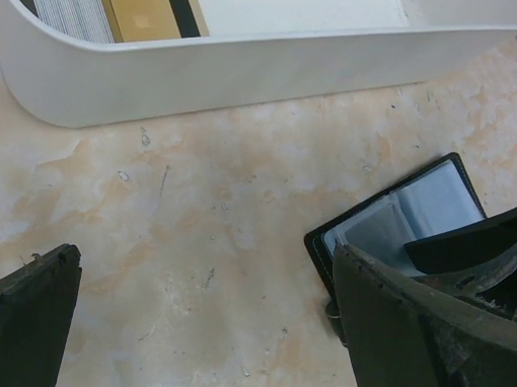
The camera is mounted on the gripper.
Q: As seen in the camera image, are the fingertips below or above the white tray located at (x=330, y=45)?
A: below
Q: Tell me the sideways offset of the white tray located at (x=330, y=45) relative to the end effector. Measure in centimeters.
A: right by 6.0
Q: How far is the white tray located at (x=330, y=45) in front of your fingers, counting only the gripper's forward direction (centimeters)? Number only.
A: 10.8
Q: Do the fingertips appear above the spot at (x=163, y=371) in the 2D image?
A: yes
